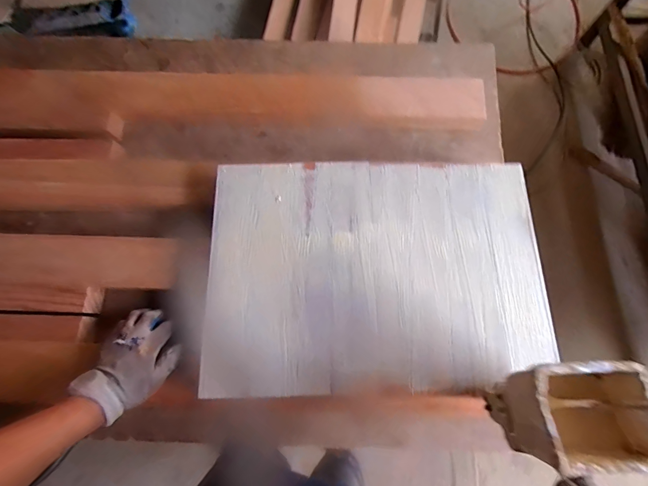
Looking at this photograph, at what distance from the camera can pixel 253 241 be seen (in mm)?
550

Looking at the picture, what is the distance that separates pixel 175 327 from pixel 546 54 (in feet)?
6.348

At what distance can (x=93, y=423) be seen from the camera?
1.485 feet

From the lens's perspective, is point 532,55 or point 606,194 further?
point 532,55

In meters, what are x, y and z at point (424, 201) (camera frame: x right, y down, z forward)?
(0.174, -0.072, 0.562)

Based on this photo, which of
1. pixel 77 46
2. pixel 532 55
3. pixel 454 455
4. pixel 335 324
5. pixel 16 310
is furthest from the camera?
pixel 532 55

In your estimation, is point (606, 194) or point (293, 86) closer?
point (293, 86)

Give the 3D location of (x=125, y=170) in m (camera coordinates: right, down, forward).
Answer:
(-0.405, -0.150, 0.682)

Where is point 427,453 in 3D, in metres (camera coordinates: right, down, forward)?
(0.374, 0.759, 1.200)

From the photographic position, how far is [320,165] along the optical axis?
582mm

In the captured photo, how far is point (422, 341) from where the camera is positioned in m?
0.503

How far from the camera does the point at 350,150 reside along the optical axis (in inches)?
27.26

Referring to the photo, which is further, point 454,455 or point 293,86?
point 454,455

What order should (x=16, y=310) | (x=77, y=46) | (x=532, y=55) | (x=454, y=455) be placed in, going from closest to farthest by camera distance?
1. (x=16, y=310)
2. (x=77, y=46)
3. (x=454, y=455)
4. (x=532, y=55)

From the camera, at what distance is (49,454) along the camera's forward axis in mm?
390

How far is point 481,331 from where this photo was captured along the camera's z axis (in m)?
0.505

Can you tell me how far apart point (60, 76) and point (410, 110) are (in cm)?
73.9

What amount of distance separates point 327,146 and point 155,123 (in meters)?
0.379

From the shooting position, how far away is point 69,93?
0.725 m

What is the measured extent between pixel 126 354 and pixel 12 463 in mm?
166

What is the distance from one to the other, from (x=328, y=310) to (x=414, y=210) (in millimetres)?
220

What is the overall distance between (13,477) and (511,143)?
188.1cm

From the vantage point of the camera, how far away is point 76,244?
2.064 ft
